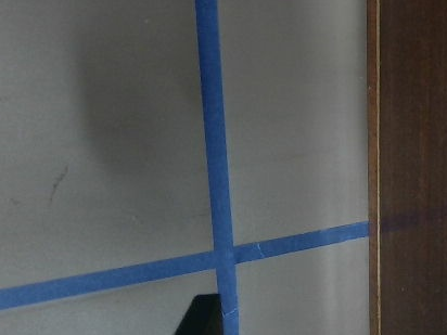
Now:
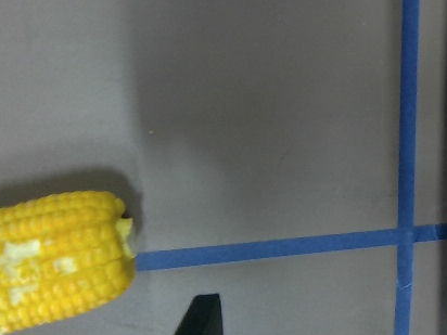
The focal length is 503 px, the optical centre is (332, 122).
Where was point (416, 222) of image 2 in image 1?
[236, 242]
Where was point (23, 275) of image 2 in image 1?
out of view
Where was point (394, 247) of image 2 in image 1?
[212, 272]
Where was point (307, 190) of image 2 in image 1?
[93, 218]
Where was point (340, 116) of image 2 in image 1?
[126, 130]
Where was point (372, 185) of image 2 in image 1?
[177, 206]
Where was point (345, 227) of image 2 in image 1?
[148, 255]
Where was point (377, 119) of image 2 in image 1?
[175, 131]
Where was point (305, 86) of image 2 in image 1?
[75, 96]
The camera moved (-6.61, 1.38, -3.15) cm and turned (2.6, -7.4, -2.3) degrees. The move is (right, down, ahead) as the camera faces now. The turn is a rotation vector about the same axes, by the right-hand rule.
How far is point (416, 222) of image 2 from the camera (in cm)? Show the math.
Same point in image 1: (236, 242)
Lens distortion: small
With the camera's turn undone = (236, 242) rotated by (-2.6, 7.4, 2.3) degrees = (296, 262)
Shift in x = 296 − 416 = -120 px
Pixels from centre = 296 − 332 = -36 px
Depth = (focal length × move right − pixels from centre × move ahead) / shift = (503 × (-6.61) − (-36) × (-3.15)) / (-120) = (-3324.83 − 113.4) / (-120) = -3438.23 / (-120) = 28.7 cm
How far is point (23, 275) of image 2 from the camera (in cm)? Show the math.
Same point in image 1: out of view, so can't triangulate
Depth ≈ 19.2 cm
